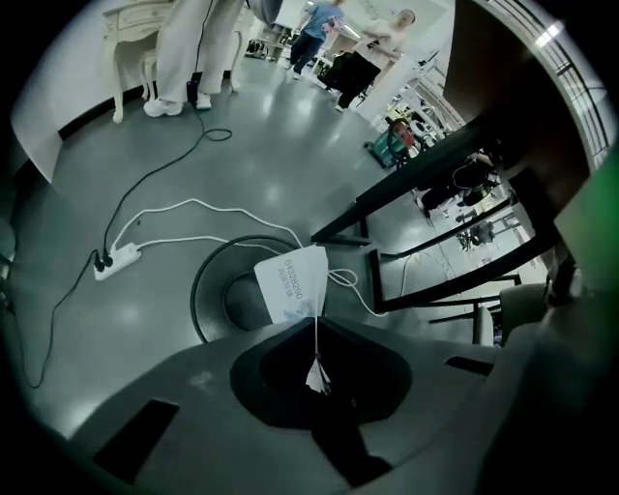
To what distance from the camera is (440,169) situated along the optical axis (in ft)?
0.824

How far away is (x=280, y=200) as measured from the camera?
2.109 feet

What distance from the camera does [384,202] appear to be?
380mm

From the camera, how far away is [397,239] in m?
0.987

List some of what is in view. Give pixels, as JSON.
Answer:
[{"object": "bin", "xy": [198, 291]}, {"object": "white paper slip", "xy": [288, 283]}]

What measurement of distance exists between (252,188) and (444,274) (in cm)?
183.7

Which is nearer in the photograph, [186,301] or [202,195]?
[186,301]

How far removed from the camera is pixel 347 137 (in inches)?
48.78

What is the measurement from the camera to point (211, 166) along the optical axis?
0.538 meters

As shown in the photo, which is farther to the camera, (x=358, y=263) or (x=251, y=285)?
(x=358, y=263)

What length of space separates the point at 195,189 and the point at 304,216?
1.588ft

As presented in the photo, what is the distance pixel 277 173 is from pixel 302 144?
38.0 centimetres

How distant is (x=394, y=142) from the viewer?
115.0 cm

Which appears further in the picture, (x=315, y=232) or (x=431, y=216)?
(x=431, y=216)

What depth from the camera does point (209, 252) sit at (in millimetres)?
442

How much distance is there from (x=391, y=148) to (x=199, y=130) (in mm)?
1543

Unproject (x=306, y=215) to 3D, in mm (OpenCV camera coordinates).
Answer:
(-34, -146, 676)

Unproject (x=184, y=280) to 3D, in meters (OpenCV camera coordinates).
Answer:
(-0.418, 0.113, 0.378)
